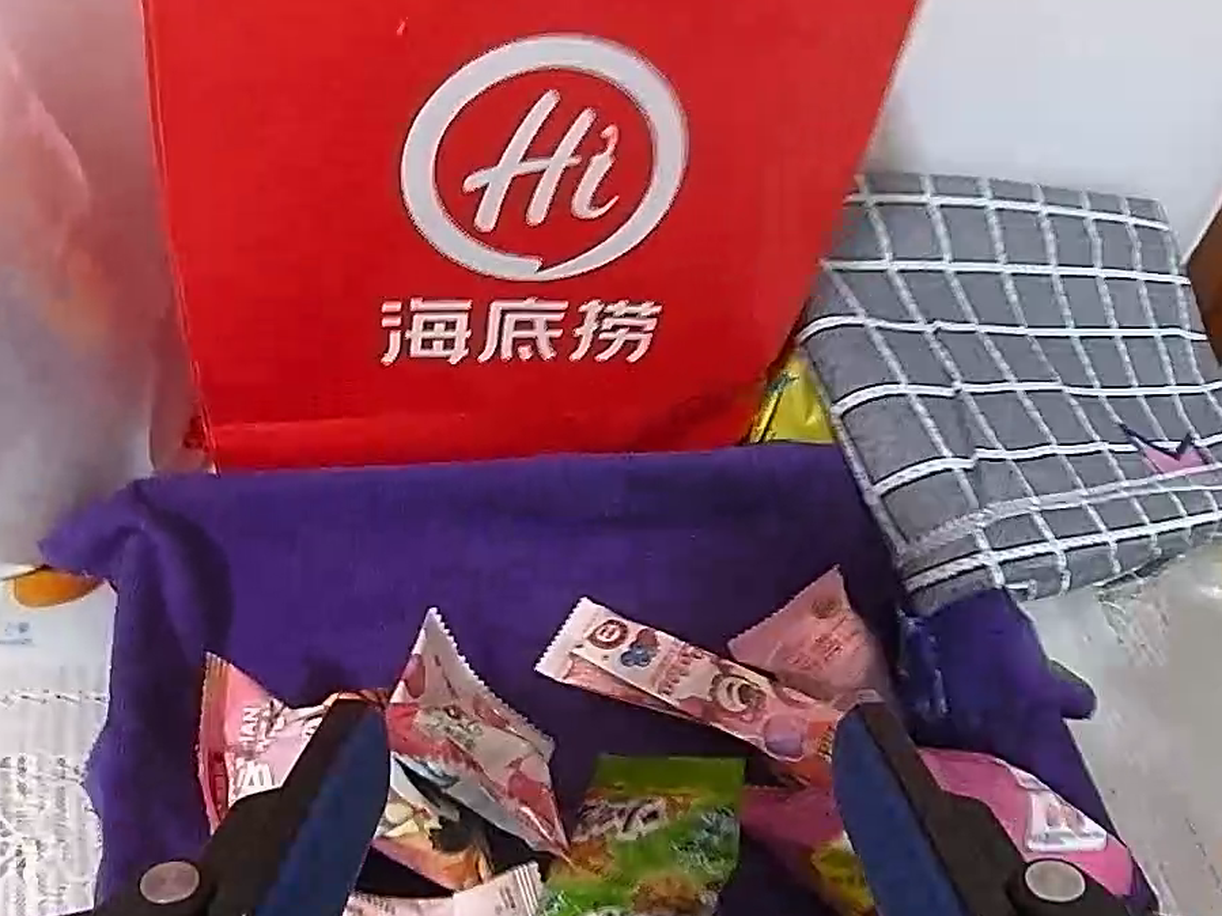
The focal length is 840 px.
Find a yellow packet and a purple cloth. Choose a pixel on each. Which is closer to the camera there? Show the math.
Yellow packet: pixel (795, 412), depth ≈ 36.4 cm
Purple cloth: pixel (303, 578), depth ≈ 29.2 cm
Comparison: 29.2 < 36.4
Closer: purple cloth
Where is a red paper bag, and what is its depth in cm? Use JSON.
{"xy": [524, 68], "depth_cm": 20.3}
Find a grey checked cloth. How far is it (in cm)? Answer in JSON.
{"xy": [1006, 345], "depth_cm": 39.9}
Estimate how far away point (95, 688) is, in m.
0.251
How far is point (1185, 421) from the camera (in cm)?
43.4
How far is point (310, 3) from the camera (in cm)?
17.2
